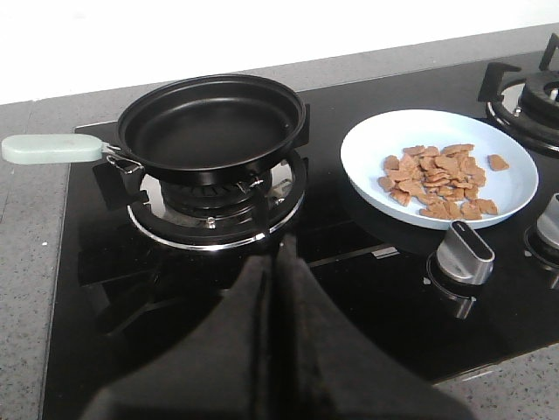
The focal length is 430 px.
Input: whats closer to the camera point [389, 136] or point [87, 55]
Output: Point [389, 136]
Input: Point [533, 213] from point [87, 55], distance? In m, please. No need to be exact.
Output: 0.57 m
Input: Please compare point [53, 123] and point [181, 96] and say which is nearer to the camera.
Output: Point [181, 96]
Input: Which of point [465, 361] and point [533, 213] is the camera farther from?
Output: Point [533, 213]
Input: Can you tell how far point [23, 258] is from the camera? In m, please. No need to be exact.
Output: 0.38 m
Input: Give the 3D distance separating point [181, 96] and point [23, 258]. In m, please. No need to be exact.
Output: 0.21 m
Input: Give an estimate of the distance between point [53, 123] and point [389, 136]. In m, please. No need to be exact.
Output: 0.42 m
